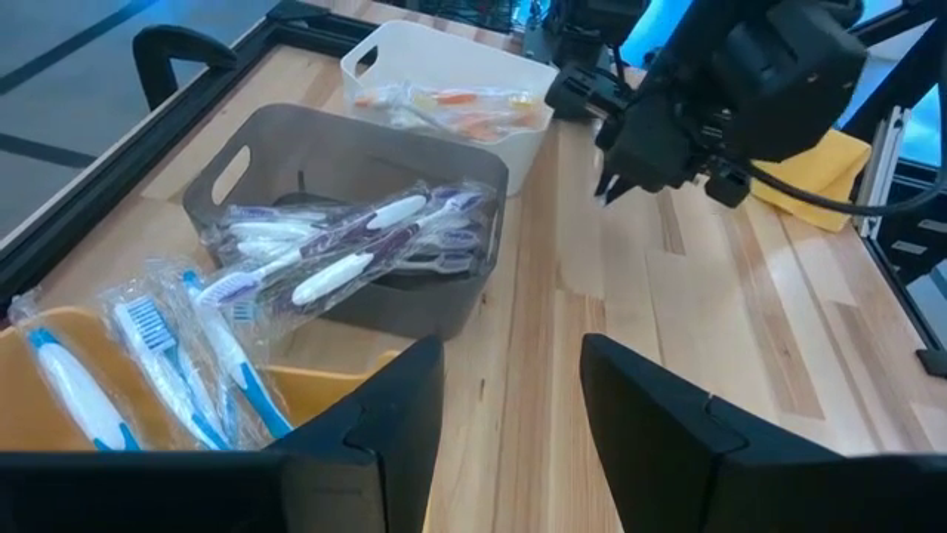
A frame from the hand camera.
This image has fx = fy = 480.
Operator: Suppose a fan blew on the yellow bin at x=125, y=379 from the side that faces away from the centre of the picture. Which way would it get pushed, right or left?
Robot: right
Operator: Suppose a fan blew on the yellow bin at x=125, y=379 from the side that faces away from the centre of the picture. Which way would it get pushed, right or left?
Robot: right
